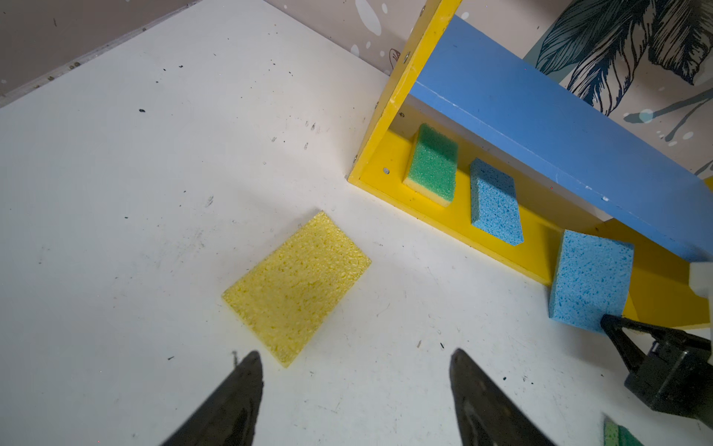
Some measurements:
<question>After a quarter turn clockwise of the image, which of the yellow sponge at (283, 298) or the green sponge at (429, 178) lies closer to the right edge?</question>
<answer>The green sponge.</answer>
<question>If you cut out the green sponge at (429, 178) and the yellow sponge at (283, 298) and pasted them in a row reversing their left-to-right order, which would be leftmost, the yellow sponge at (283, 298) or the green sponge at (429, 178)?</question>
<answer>The green sponge.</answer>
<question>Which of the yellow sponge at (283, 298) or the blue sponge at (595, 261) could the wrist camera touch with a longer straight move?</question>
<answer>The blue sponge.</answer>
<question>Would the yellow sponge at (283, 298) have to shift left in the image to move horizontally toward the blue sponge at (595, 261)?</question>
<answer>No.</answer>
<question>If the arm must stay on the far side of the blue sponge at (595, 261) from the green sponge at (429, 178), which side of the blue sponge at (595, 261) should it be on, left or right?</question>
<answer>Right.</answer>
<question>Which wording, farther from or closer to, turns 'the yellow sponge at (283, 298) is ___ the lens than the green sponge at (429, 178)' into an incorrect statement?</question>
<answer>Farther from.</answer>
